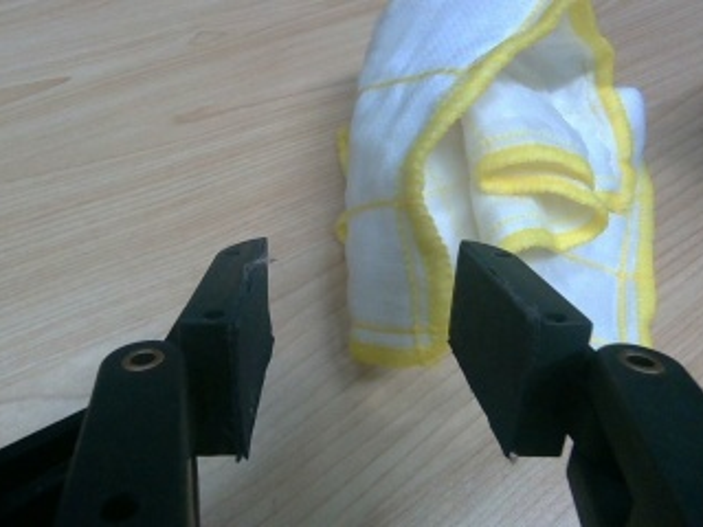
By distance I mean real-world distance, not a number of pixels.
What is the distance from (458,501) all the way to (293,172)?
0.14 metres

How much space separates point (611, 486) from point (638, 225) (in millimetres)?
168

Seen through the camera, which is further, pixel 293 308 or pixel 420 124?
pixel 293 308

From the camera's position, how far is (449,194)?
0.16 m

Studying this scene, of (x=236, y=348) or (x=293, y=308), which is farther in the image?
(x=293, y=308)

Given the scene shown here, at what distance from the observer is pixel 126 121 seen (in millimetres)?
210

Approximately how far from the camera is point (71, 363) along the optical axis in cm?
14.7

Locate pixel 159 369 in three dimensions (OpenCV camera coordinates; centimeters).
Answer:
(-2.7, 1.5, 6.6)

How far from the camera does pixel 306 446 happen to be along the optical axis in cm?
14.1

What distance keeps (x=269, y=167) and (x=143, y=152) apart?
55 mm

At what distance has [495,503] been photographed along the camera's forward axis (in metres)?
0.14

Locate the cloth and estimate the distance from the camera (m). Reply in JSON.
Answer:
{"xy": [501, 132], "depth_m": 0.163}

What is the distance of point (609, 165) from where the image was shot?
0.20 meters

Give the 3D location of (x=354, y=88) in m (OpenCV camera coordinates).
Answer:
(0.001, -0.087, 0.239)

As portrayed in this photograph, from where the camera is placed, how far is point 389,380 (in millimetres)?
156

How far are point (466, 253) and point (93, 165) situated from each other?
0.549 ft

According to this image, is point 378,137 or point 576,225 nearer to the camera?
point 378,137

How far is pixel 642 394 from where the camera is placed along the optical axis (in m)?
0.07
